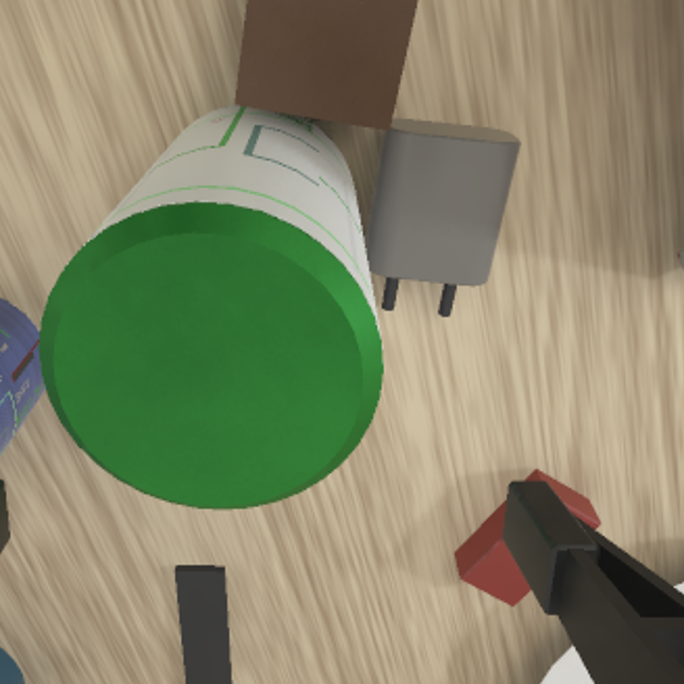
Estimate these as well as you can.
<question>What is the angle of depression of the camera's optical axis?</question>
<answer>~64 deg</answer>
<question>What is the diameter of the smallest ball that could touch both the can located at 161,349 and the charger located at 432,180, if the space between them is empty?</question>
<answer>~0.004 meters</answer>
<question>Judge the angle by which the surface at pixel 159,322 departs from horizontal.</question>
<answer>~0 deg</answer>
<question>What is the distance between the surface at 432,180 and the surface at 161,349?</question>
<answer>~0.116 meters</answer>
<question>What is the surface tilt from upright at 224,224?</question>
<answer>~46 deg</answer>
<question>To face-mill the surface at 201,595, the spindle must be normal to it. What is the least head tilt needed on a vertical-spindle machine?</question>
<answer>~0 deg</answer>
